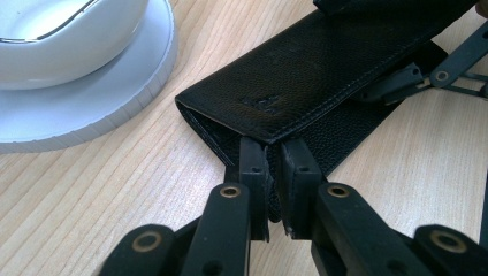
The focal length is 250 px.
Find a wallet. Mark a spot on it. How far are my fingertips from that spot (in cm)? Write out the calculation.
Where the fingertips would meet: pixel (266, 152), depth ~ 11.2 cm
Wallet: pixel (273, 99), depth ~ 11.4 cm
Ahead = object depth - fingertip depth = 11.4 - 11.2 = 0.2 cm
Right of the fingertips ~ 0.3 cm
Down from the fingertips ~ -2.4 cm
Straight-line distance = sqrt(ahead**2 + right**2 + down**2) = sqrt(0.2**2 + 0.3**2 + (-2.4)**2) = 2.4 cm
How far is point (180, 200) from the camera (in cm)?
14.5
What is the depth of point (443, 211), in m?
0.151
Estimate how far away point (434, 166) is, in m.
0.163
